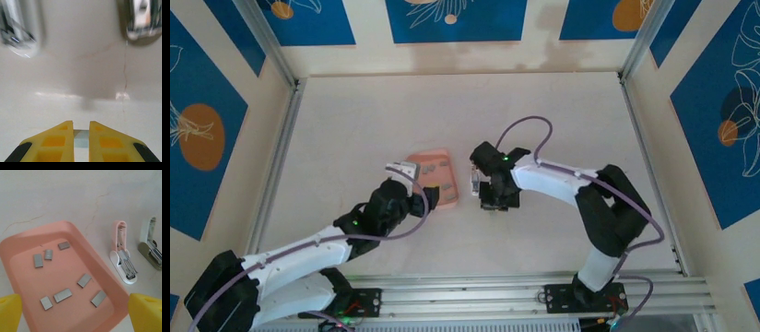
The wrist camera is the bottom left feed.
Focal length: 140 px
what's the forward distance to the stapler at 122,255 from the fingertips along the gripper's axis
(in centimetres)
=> 15.6 centimetres
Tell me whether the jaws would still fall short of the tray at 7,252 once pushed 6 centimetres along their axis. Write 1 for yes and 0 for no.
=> 1
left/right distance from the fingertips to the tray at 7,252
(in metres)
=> left by 0.107 metres
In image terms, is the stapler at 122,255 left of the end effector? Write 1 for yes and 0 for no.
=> 0
